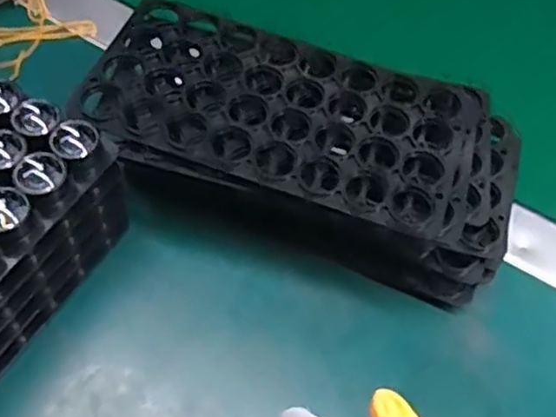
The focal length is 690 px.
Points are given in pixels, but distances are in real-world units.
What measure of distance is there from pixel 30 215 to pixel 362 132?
0.548 feet

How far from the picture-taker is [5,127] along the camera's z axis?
0.324 m

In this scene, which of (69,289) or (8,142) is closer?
(8,142)

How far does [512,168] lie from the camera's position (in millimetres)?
399

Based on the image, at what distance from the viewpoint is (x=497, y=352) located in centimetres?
37.0

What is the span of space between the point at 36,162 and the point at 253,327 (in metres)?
0.142

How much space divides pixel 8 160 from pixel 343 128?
164 millimetres

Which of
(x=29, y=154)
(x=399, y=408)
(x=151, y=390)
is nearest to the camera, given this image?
(x=399, y=408)

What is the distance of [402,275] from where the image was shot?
0.382m

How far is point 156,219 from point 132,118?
0.237 ft

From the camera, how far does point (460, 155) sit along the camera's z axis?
13.98 inches

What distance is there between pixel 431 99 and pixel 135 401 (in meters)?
0.221

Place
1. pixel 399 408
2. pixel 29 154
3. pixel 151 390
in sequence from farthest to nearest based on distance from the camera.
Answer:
pixel 151 390
pixel 29 154
pixel 399 408

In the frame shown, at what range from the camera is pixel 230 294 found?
15.00 inches

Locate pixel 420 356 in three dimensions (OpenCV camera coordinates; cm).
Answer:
(7.6, 7.9, 36.9)

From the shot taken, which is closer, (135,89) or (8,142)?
(8,142)

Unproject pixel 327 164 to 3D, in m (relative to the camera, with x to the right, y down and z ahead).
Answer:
(0.025, -0.022, 0.344)

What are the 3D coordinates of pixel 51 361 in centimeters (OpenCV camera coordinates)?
(-11.6, 7.8, 35.5)

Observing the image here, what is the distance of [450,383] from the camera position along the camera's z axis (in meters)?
0.362

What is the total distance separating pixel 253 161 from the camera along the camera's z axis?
0.340m

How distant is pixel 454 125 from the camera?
1.195ft

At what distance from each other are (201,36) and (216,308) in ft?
0.503

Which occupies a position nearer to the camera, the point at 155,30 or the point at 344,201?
the point at 344,201
